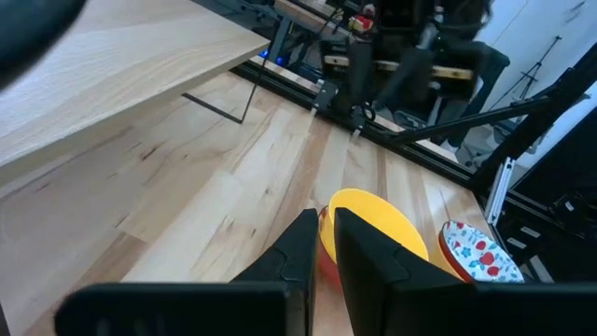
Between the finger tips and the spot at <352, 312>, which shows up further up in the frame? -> the finger tips
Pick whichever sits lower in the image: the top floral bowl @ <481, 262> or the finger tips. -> the top floral bowl @ <481, 262>
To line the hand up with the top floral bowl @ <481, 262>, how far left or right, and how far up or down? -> right: 251 mm, down: 217 mm
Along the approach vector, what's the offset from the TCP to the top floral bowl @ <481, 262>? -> about 266 mm
